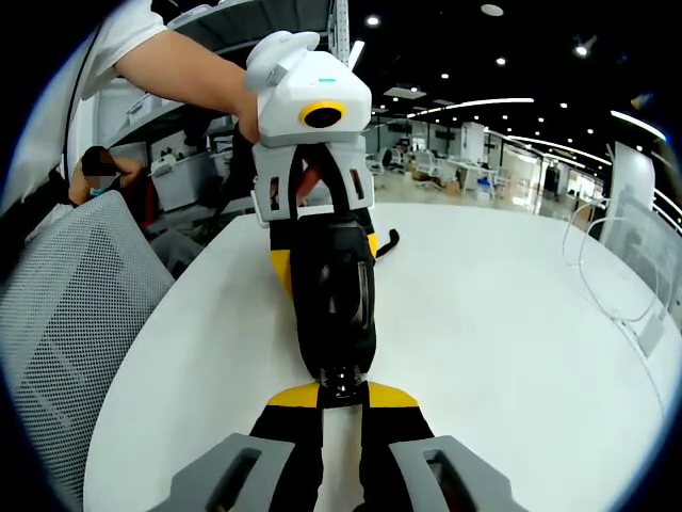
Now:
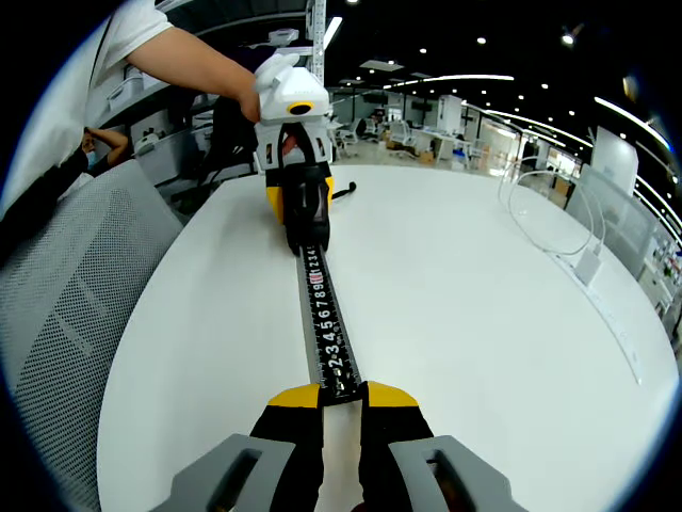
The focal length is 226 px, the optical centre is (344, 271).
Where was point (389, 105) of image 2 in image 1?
[413, 134]
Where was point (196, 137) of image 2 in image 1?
[215, 161]
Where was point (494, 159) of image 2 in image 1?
[517, 187]
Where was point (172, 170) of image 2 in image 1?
[189, 194]
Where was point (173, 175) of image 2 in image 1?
[191, 200]
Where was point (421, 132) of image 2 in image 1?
[446, 162]
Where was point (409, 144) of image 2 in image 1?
[435, 175]
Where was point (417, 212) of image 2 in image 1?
[480, 280]
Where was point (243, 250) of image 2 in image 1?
[237, 341]
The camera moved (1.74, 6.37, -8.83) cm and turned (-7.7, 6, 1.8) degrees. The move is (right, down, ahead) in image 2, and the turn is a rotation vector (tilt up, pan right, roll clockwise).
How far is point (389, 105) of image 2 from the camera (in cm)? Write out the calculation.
In image 1: (413, 134)
Lens distortion: too large to triangulate
Estimated depth ~ 460.5 cm
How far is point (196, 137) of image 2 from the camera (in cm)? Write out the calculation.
In image 1: (215, 161)
Lens distortion: too large to triangulate
Estimated depth ~ 94.4 cm
